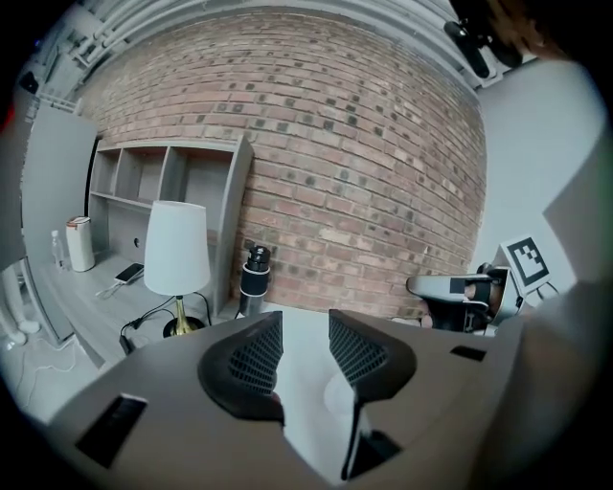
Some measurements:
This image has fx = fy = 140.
Operator: What depth would a depth sensor at the camera report for the spot at pixel 194,281? No need to be exact. Answer in a sentence.
Robot: The range from the camera to the spot at pixel 194,281 is 26 centimeters.
Operator: How distant is the spot at pixel 181,160 from the spot at pixel 210,316? No need to be exact. Answer in a sentence.
Robot: The spot at pixel 181,160 lies at a distance from the spot at pixel 210,316 of about 56 centimeters.
Operator: In this image, is the spot at pixel 181,160 over 20 centimeters away from the camera?
Robot: Yes
Operator: Please tell me the depth of the spot at pixel 247,172 as seen from the camera. No need to be exact. Answer in a sentence.
Robot: Seen from the camera, the spot at pixel 247,172 lies at a depth of 47 centimeters.
Operator: how far away is the spot at pixel 216,275 from the camera in this shot
No need to be exact. Answer in a sentence.
Robot: The spot at pixel 216,275 has a depth from the camera of 40 centimeters.
